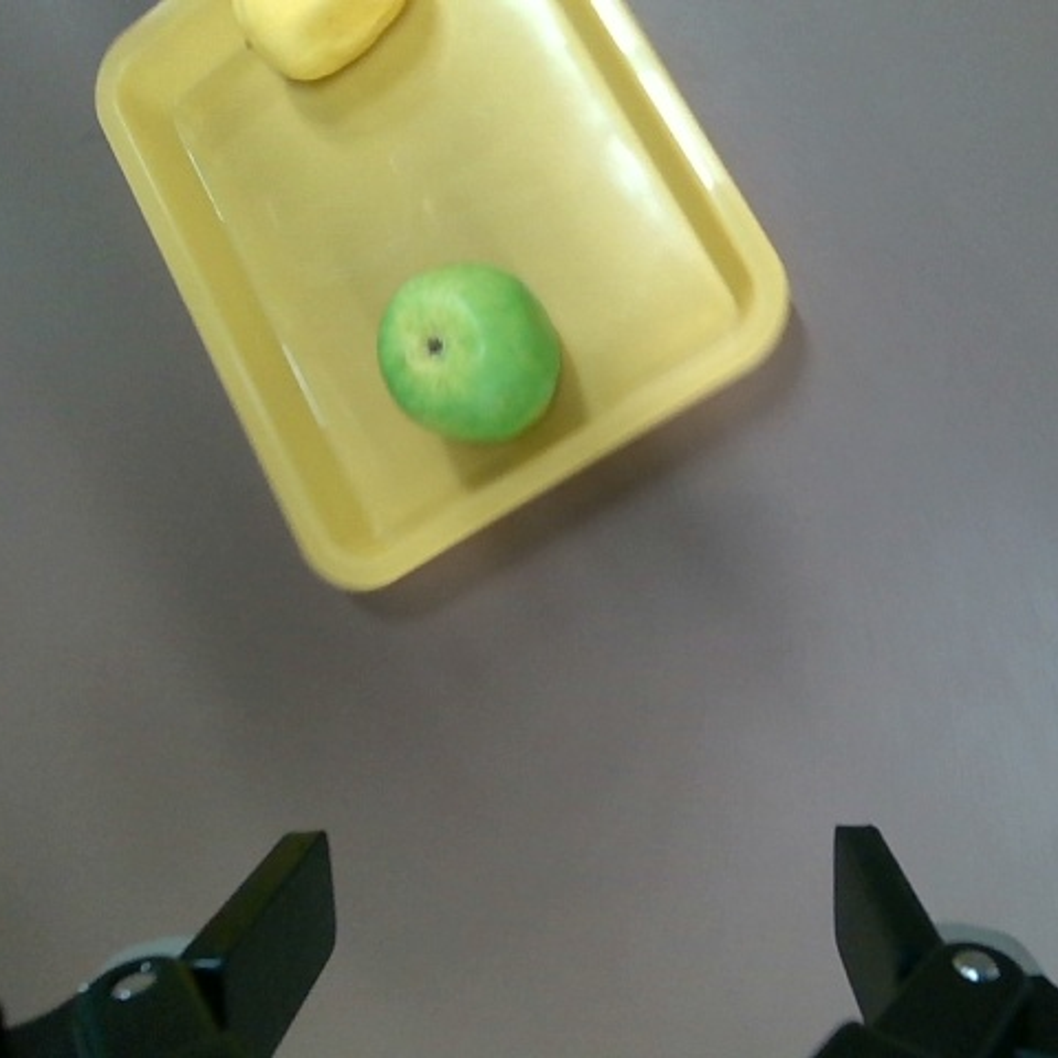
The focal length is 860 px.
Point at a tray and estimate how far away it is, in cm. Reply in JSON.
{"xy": [519, 137], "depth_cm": 42.0}
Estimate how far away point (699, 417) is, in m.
0.40
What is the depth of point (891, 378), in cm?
37.9
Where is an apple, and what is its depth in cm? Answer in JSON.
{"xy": [470, 347], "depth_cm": 34.7}
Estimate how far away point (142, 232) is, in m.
0.48
